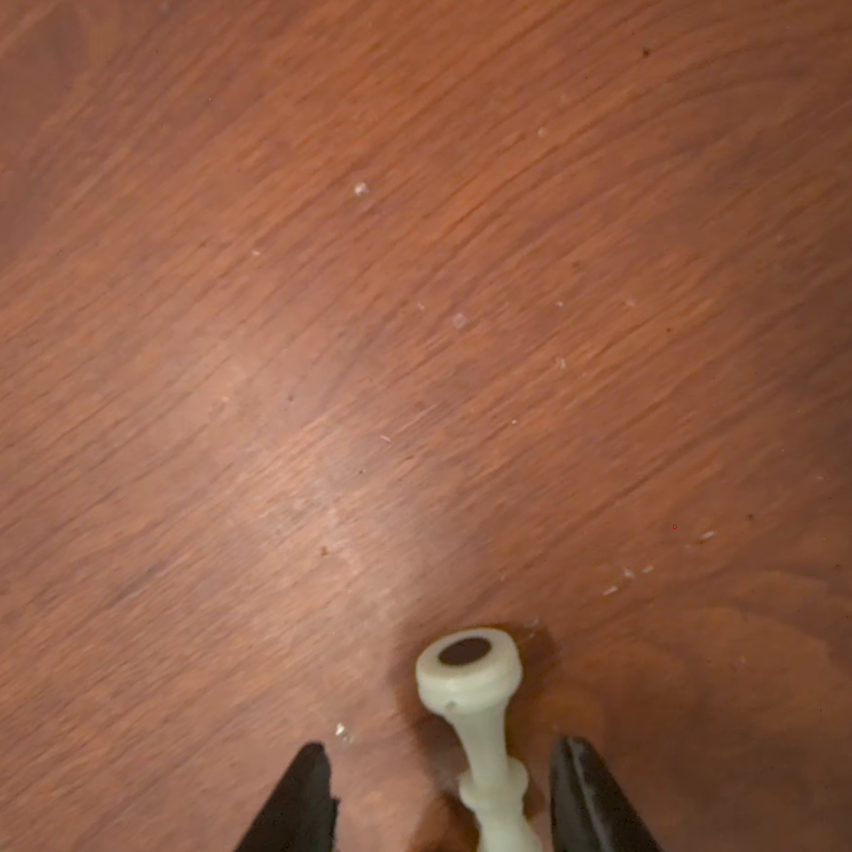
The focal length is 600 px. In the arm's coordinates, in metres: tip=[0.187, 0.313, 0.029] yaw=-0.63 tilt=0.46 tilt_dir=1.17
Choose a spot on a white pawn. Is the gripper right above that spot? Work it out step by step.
White pawn: pixel (470, 665)
Spot straight below the gripper: (463, 744)
Error right in the image ≈ 0.001 m
Error up in the image ≈ 0.013 m
Image right, in the arm's axes = (cos(yaw), sin(yaw)) = (cos(-0.63), sin(-0.63)) = (0.808, -0.589)
Image up, in the arm's axes = (-sin(yaw), cos(yaw)) = (0.589, 0.808)
Move = error right × image right + error up × image up = 0.001 × (0.808, -0.589) + 0.013 × (0.589, 0.808) = (0.008, 0.010) m
Target = tip + move = (0.187, 0.313) + (0.008, 0.010) = (0.195, 0.323) m
Length of the move = √(0.008² + 0.010²) = 0.013 m
Lined up (within 0.02 m)? 0.013 < 0.02, so yes
